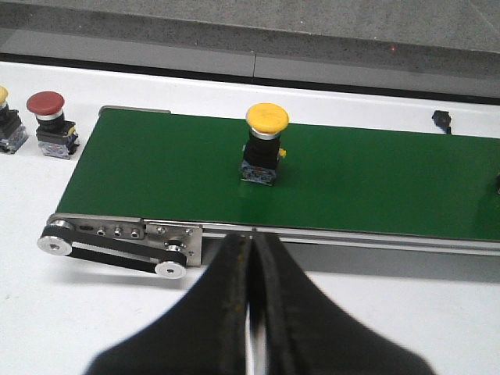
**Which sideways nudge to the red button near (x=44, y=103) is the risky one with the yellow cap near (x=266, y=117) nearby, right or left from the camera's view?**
right

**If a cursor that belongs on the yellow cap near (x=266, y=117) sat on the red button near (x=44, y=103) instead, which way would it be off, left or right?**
left

